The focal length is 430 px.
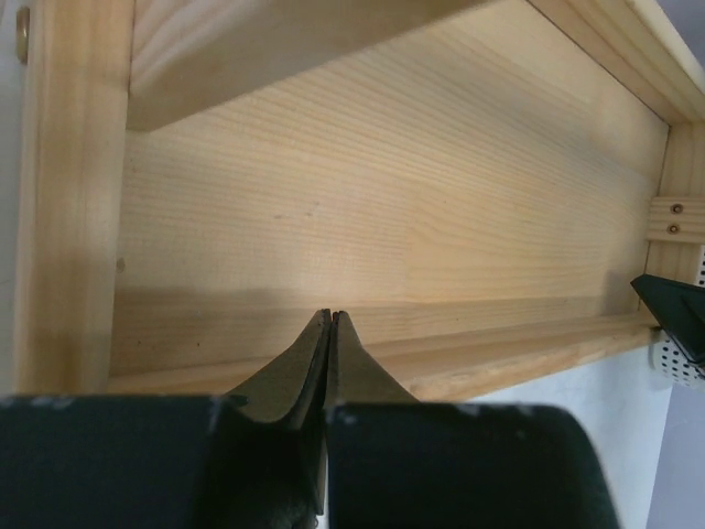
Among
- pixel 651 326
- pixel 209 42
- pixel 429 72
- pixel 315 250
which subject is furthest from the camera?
pixel 651 326

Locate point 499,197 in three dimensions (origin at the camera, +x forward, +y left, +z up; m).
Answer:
(0.272, -0.094, 0.045)

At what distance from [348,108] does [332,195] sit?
0.039 metres

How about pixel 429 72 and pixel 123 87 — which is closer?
pixel 123 87

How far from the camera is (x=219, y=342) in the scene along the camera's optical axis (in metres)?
0.165

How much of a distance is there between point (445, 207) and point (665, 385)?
1.983ft

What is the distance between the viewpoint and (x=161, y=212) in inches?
5.72

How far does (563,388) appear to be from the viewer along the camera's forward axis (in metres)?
0.392

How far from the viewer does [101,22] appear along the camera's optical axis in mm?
90

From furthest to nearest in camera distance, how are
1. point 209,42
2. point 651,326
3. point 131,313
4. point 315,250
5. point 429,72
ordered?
point 651,326, point 429,72, point 315,250, point 131,313, point 209,42

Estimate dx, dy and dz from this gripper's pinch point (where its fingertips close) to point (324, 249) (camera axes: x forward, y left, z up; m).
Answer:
(0.042, 0.006, 0.026)

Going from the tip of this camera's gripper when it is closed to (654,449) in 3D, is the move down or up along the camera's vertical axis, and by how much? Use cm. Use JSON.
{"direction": "down", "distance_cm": 25.2}

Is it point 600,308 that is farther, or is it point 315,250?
point 600,308

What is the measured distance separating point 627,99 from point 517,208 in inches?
7.79

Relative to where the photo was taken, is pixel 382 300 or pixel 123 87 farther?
pixel 382 300

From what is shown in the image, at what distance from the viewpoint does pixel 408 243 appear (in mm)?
225

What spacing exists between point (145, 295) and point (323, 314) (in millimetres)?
61

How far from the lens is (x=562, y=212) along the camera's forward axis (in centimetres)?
33.0

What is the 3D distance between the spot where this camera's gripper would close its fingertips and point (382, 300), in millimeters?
73

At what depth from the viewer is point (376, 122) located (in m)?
0.200

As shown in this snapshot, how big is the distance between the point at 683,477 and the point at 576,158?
2.172 ft

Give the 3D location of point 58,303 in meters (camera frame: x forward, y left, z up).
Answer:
(0.092, 0.063, -0.007)

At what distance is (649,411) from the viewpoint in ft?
1.949

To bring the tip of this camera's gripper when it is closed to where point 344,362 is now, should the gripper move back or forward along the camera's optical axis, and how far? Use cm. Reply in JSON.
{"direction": "back", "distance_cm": 5.3}

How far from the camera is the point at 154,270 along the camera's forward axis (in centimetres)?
14.7

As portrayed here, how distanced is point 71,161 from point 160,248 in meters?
0.060

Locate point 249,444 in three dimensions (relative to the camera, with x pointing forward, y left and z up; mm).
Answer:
(45, 11, -18)
